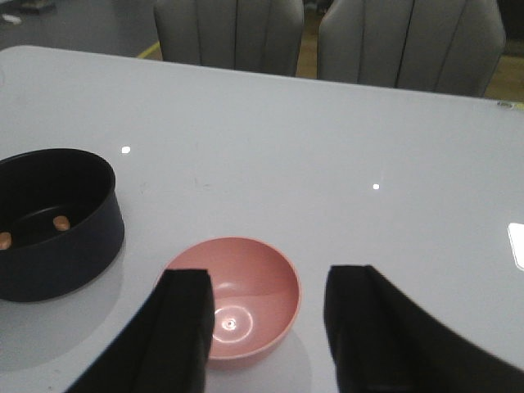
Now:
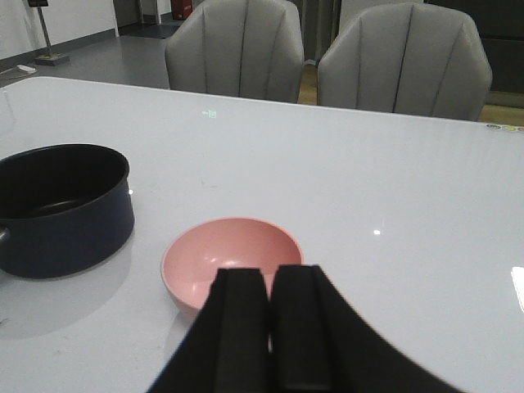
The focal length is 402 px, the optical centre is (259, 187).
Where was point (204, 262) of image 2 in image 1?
hidden
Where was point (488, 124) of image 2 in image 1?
[499, 102]
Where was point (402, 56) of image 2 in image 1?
[409, 17]
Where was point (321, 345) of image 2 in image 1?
on the gripper
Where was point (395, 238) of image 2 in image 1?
[396, 245]
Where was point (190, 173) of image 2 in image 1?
[183, 168]
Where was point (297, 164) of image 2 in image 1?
[295, 155]
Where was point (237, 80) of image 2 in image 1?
[232, 42]
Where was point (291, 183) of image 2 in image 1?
[289, 179]
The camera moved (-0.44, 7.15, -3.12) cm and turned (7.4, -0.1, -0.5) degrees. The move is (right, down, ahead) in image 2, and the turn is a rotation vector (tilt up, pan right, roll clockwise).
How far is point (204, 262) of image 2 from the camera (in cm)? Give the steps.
Same point in image 1: hidden, so can't triangulate
Depth ≈ 42.4 cm
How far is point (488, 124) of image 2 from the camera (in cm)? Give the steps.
Same point in image 1: (499, 102)
Lens distortion: small
With the camera's turn undone = (499, 102) rotated by (-7.4, 0.1, 0.5) degrees = (496, 157)
Parallax in y = 157 - 124 = 33 px
Pixels from centre = 157 - 187 = -30 px
Depth = (focal length * move down - pixels from centre * move ahead) / parallax = (402 * 7.15 - (-30) * (-3.12)) / 33 = (2874.3 - 93.6) / 33 = 2780.7 / 33 = 84.3 cm
